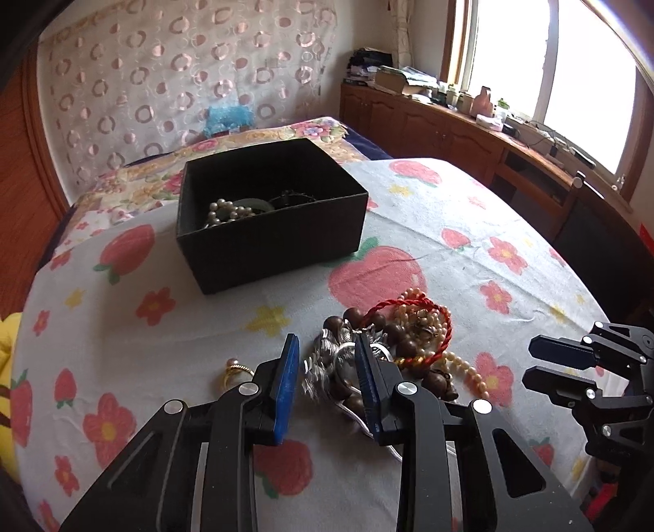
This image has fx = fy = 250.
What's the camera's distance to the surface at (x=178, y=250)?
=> 20.0 centimetres
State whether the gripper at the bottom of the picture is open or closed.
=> Open
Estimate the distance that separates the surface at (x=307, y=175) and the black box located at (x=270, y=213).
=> 12.0 centimetres
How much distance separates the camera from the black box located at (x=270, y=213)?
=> 14.3 centimetres
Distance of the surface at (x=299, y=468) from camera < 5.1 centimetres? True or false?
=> False
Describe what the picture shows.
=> A black gripper reaches over a table with a strawberry-and-flower cloth, where a pile of beaded jewelry and a ring lie near an open black box holding more jewelry, with a window and a cluttered wooden cabinet behind.
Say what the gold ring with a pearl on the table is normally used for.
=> Wearing on a finger
